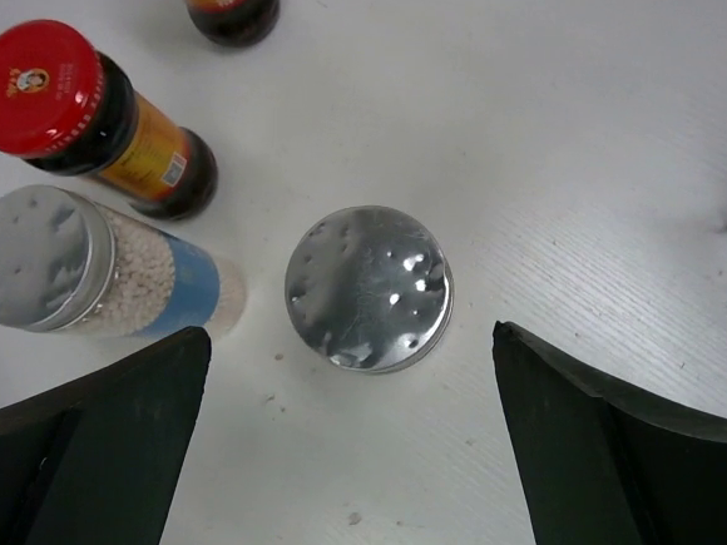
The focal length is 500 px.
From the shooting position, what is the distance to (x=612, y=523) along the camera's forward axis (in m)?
0.08

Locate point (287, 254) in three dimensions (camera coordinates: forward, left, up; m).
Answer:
(0.330, 0.050, 0.012)

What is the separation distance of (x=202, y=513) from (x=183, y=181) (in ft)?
0.69

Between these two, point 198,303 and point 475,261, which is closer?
point 198,303

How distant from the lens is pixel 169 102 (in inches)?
14.28

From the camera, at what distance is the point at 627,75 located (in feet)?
1.03

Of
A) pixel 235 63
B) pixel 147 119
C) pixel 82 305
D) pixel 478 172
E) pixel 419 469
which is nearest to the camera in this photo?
pixel 82 305

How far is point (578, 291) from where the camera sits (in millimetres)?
299

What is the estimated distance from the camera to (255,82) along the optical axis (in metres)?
0.35

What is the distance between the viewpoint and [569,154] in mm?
313

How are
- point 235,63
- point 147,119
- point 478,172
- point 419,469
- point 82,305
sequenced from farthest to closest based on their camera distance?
1. point 235,63
2. point 478,172
3. point 419,469
4. point 147,119
5. point 82,305

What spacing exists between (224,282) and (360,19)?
0.21 meters

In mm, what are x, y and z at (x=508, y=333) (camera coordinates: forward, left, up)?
(135, -40, -17)

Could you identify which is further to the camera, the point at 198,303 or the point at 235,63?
the point at 235,63

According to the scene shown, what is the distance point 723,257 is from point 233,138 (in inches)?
12.73

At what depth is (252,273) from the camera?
33.2 centimetres

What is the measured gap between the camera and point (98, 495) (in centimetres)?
9.0

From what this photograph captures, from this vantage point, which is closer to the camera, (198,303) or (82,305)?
(82,305)

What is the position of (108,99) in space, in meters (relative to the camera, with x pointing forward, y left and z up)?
(0.227, 0.118, 0.080)

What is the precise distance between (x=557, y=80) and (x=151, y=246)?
269 mm

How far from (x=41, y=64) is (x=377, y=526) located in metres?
0.30

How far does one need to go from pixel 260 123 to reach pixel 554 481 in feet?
1.02

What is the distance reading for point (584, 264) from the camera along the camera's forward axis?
0.987 feet
